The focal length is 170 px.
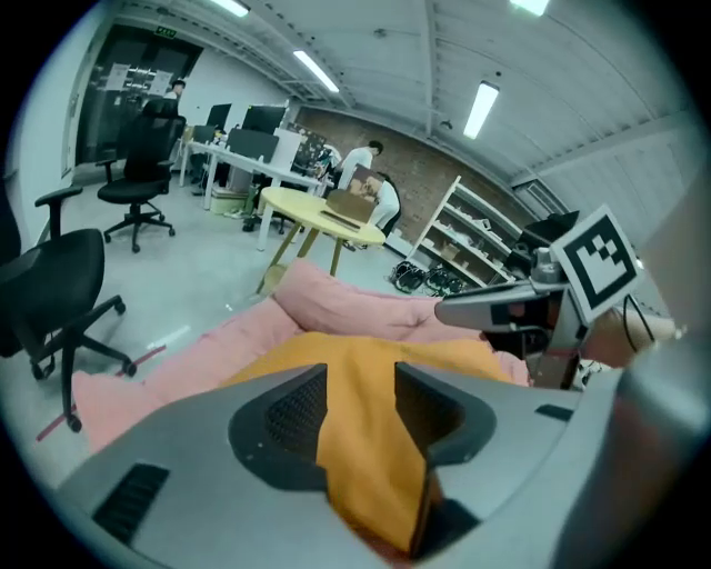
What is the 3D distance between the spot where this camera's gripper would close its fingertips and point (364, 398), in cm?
12.2

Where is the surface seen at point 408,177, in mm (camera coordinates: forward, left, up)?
(3150, -1062, 2275)

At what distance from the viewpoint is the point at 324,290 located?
0.442m

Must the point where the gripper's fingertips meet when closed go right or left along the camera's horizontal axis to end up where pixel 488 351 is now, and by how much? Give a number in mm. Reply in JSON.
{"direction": "right", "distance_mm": 255}

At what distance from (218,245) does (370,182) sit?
137.4cm

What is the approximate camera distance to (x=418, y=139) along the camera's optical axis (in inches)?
108.15

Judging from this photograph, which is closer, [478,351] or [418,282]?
[478,351]

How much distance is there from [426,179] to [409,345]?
383.7 cm

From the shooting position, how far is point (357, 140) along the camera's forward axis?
3167 millimetres

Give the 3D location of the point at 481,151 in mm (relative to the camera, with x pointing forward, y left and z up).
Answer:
(2294, -2380, 2560)

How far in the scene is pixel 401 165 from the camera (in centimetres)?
309.6

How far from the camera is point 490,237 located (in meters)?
2.551

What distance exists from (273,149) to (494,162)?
3841 mm

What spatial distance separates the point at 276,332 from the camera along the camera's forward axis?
1.394ft

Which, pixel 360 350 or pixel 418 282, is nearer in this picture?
pixel 360 350

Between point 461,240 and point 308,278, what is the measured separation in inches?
126.33

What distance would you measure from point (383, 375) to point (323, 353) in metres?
0.114

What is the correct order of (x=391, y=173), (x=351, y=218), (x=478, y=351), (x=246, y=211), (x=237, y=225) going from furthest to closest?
(x=391, y=173) > (x=246, y=211) > (x=237, y=225) > (x=351, y=218) > (x=478, y=351)

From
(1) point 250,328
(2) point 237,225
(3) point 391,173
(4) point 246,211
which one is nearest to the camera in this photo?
(1) point 250,328

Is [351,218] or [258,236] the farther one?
[258,236]

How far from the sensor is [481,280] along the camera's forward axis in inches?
121.53

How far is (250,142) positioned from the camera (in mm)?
1031

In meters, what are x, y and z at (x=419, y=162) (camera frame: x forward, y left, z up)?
(2.977, -1.285, 2.558)

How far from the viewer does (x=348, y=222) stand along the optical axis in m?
0.612

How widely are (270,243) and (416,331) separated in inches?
66.23

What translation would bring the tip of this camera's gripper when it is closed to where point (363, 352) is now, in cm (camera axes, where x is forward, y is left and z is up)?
(16.8, -0.1, -6.6)

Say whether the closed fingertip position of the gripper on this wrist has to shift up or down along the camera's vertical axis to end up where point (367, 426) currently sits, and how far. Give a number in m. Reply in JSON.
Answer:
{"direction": "down", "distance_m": 0.105}
